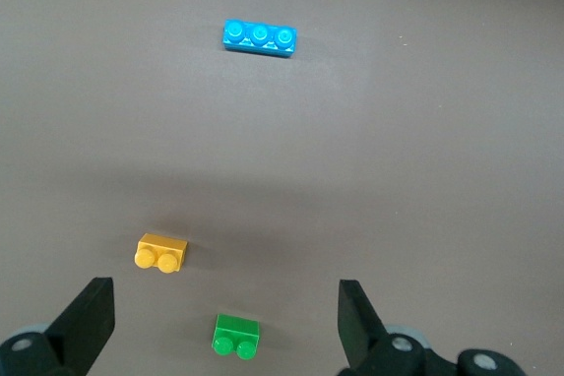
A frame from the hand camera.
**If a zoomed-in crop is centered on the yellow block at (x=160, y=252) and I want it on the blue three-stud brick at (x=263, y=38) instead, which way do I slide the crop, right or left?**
right

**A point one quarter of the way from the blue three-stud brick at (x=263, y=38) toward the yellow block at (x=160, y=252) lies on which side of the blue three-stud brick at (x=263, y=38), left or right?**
left

